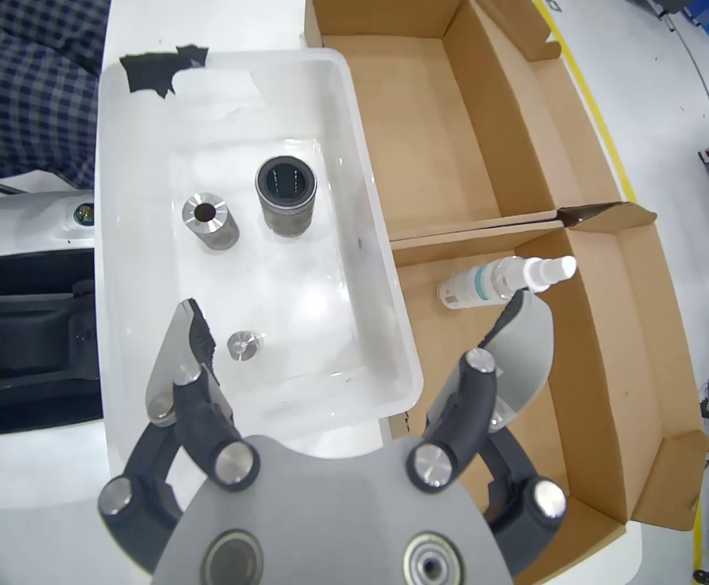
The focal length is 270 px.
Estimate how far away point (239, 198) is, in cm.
27.9
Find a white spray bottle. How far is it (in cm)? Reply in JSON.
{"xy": [499, 279], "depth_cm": 20.8}
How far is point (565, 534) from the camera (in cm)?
23.9
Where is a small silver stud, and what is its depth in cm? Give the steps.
Pixel: (243, 344)
Edges: (239, 361), (249, 330)
Size in the image = √((249 − 239)² + (361 − 330)²) = 33 px
Physical size ≈ 2.6 cm
Distance from the camera = focal length × physical size ÷ size in the image = 270 × 2.6 ÷ 33 = 21.3 cm
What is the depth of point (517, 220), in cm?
25.6
